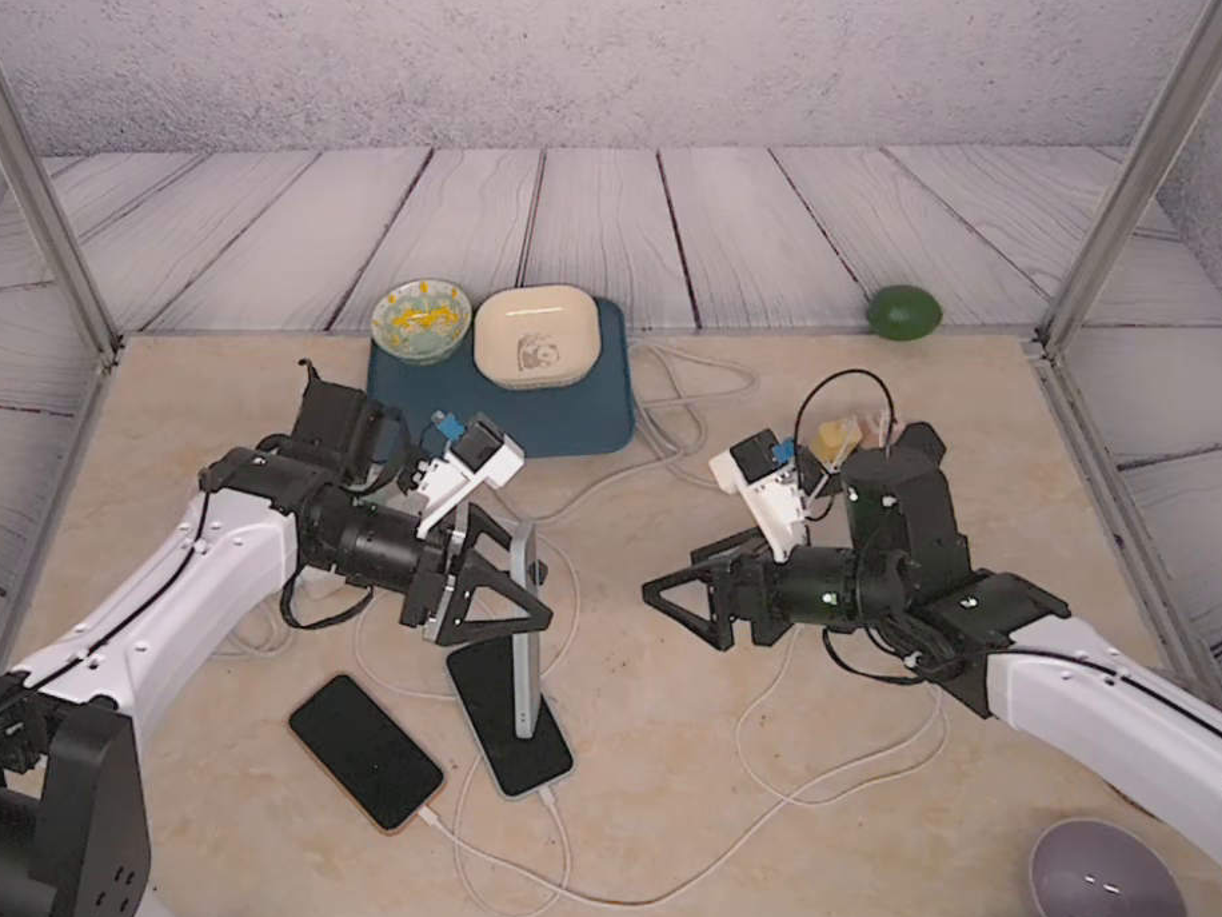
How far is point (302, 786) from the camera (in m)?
0.881
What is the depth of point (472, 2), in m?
0.958
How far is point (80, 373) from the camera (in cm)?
124.0
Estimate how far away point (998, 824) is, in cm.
85.9
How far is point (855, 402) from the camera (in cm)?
117.3
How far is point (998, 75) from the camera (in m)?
1.014
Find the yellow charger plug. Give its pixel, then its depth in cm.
(837, 438), 104.2 cm
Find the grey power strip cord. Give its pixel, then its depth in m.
(658, 353), 1.209 m
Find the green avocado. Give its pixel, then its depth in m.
(899, 311), 1.209 m
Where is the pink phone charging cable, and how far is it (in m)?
(426, 812), 0.862 m
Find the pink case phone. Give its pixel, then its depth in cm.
(382, 768), 89.2 cm
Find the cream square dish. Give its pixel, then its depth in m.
(534, 335), 1.192 m
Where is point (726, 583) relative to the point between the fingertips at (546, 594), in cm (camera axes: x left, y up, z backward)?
-12.5, 1.4, 3.4
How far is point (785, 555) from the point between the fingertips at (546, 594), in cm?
17.6
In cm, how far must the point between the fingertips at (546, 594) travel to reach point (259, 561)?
23.4
